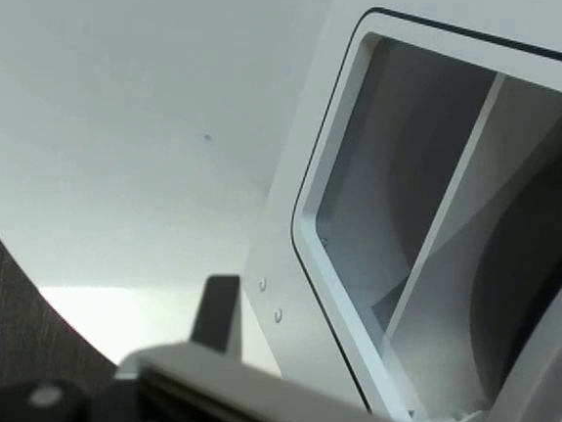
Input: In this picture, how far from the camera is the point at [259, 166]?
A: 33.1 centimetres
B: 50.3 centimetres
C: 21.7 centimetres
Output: B: 50.3 centimetres
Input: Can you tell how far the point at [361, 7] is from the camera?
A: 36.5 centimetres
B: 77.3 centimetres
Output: A: 36.5 centimetres
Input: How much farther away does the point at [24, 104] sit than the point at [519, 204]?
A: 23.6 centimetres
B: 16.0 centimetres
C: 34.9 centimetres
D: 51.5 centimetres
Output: B: 16.0 centimetres
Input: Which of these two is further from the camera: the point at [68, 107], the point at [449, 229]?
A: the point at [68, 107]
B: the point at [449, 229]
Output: A: the point at [68, 107]
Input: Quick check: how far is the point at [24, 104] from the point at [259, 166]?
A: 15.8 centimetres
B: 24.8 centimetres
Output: A: 15.8 centimetres
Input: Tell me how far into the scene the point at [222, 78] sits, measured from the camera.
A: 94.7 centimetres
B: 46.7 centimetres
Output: B: 46.7 centimetres
